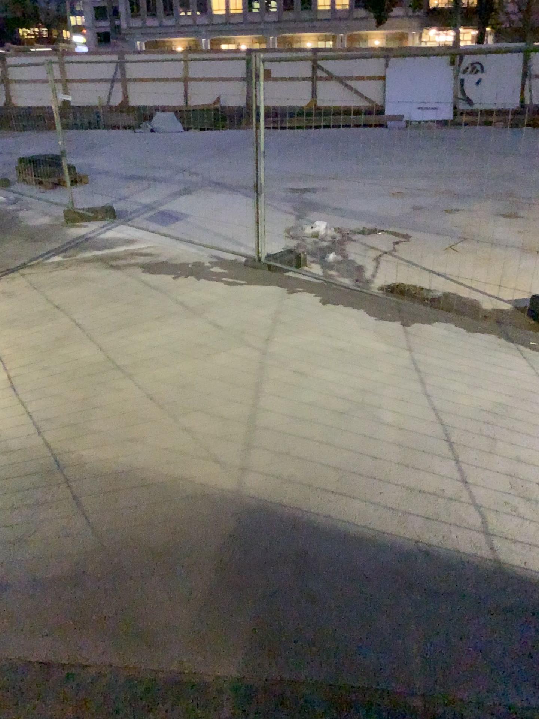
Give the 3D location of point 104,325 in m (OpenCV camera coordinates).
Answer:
(-1.21, -0.19, 4.38)

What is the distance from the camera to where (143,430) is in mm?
2910

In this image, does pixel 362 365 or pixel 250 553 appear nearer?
pixel 250 553

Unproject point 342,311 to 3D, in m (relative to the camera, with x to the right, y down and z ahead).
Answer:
(0.57, -0.30, 4.55)

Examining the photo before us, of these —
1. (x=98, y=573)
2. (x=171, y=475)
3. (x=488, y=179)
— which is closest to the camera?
(x=98, y=573)

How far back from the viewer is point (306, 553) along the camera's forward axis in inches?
80.4

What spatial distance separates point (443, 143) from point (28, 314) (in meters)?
3.37

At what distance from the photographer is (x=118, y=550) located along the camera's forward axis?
6.78 ft

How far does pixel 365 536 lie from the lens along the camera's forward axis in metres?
2.12

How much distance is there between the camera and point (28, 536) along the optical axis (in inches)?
84.9

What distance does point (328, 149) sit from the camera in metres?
4.83

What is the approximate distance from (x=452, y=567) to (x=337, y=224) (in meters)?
3.51

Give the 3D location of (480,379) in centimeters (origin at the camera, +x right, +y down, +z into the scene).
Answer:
(118, 15, 331)

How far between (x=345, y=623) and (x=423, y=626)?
0.23 meters

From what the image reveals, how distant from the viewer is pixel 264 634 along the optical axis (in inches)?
67.5

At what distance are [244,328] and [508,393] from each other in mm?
1847

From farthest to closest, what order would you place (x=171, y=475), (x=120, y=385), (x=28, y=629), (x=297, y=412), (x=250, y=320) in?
1. (x=250, y=320)
2. (x=120, y=385)
3. (x=297, y=412)
4. (x=171, y=475)
5. (x=28, y=629)

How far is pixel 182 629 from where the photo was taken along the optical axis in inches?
68.3

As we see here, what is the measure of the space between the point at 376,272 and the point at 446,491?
278cm

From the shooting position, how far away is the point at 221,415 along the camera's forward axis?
303cm

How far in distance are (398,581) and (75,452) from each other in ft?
5.10

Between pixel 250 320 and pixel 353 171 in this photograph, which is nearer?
pixel 250 320

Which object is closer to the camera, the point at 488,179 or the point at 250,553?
the point at 250,553
